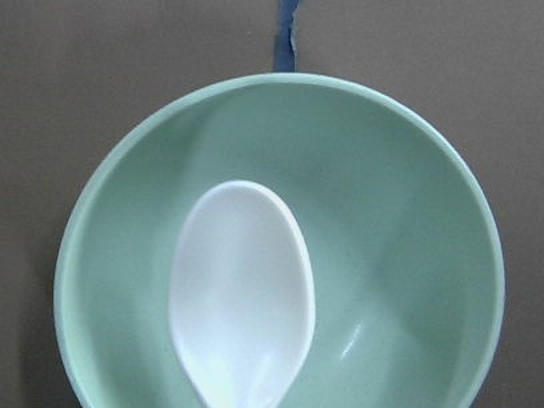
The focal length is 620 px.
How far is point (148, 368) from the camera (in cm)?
21.8
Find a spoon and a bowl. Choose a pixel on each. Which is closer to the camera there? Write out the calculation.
Spoon: at (242, 290), depth ≈ 16.2 cm
Bowl: at (406, 228), depth ≈ 21.8 cm
Depths: 16.2 < 21.8
Closer to the camera: spoon
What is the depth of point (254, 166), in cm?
22.6
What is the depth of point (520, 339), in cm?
24.8
